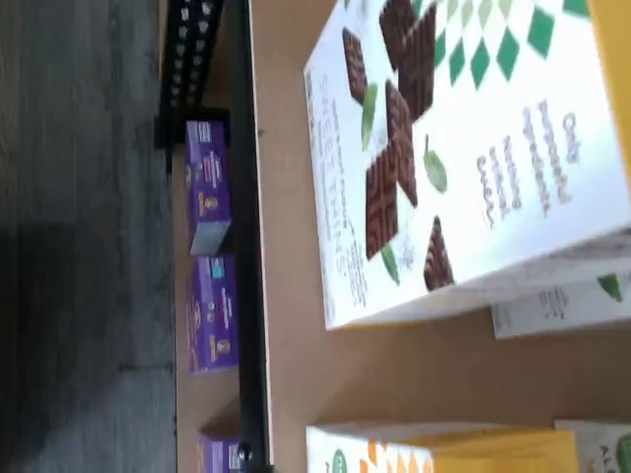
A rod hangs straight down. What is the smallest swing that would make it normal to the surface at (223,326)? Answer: roughly 0°
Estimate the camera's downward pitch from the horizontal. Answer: roughly 69°
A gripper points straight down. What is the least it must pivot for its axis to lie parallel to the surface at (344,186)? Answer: roughly 0°
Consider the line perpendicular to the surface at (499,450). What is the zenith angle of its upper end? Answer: roughly 63°
